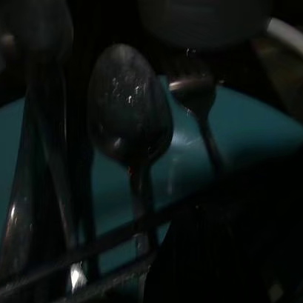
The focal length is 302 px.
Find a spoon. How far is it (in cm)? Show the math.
Position in the image: (129, 111)
Endpoints: (96, 146), (169, 110)
Span in pixels = sqrt((169 - 96)**2 + (146 - 110)**2) = 81 px
Actual span ~ 3.7 cm
Depth = focal length * actual span / span in pixels = 302 * 3.7 / 81 = 13.8 cm
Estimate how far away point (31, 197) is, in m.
0.102
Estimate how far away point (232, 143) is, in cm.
14.6
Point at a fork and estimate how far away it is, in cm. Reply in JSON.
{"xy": [194, 88], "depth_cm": 15.0}
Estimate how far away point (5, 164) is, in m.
0.132
